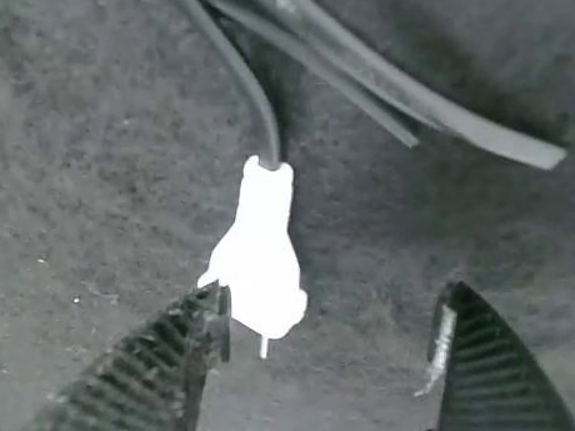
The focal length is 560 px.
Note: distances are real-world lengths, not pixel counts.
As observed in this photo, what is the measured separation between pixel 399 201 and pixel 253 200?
30 mm

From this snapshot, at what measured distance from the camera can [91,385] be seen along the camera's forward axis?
0.312ft

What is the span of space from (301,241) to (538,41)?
6.2cm

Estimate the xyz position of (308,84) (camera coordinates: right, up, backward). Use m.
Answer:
(0.004, 0.023, -0.099)

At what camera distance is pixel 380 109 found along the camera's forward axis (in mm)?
100

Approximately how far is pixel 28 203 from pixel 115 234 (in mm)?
21

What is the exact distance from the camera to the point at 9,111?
0.11 metres

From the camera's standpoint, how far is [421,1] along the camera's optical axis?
86mm

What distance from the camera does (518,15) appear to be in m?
0.09

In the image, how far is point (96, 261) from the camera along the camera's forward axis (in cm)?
14.4

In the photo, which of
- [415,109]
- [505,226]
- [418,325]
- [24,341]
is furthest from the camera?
[24,341]

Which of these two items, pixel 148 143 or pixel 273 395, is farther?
pixel 273 395

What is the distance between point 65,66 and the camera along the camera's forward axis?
0.340 feet

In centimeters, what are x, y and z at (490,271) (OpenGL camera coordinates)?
(4.5, -1.3, -12.5)

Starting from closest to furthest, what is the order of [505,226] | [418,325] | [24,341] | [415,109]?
[415,109], [505,226], [418,325], [24,341]

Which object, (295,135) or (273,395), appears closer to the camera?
(295,135)

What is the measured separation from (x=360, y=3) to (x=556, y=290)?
0.261 feet

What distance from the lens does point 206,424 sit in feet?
0.67

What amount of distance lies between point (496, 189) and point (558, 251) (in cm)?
2.3

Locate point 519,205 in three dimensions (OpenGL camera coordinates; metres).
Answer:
(0.045, 0.002, -0.111)

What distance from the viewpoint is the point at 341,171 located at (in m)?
0.11

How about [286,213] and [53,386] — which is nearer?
[286,213]

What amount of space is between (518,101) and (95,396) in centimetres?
8.6
